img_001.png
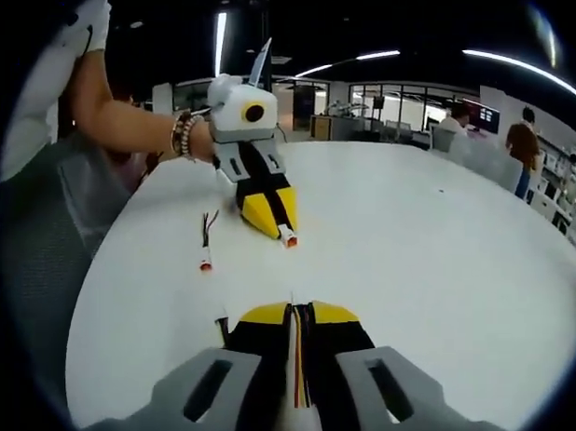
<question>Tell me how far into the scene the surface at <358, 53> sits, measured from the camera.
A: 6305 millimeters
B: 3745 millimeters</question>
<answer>B</answer>
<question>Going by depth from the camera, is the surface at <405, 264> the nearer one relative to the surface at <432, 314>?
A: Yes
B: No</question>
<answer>B</answer>
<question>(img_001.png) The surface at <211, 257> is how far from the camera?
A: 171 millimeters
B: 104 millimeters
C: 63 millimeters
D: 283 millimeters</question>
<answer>A</answer>
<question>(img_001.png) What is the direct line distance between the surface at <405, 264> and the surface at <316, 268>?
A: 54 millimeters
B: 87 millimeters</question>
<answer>B</answer>
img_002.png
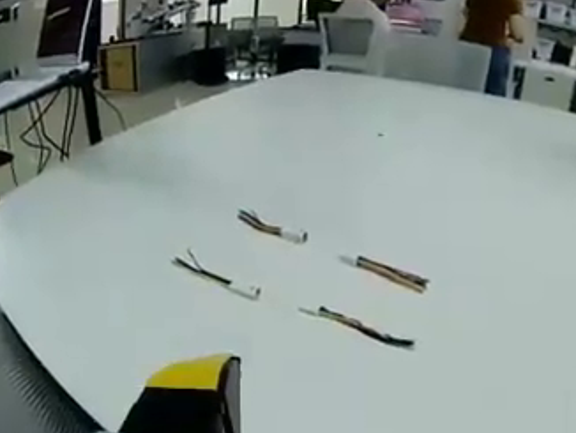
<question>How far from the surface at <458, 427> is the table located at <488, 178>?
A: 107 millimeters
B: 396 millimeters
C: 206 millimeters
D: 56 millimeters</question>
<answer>B</answer>
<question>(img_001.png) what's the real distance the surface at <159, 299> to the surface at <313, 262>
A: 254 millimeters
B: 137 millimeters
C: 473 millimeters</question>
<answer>B</answer>
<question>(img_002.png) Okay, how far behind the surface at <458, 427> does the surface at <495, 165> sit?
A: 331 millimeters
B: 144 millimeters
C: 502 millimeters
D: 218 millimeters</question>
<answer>A</answer>
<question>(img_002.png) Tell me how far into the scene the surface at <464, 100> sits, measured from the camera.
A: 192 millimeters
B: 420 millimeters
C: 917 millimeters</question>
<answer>C</answer>
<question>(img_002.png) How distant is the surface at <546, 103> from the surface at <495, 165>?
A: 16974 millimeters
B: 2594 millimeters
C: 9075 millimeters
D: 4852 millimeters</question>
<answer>B</answer>
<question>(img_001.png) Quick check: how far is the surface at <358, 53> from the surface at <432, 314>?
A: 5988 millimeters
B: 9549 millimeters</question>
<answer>A</answer>
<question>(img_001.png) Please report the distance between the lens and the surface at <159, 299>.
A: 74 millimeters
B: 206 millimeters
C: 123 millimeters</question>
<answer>C</answer>
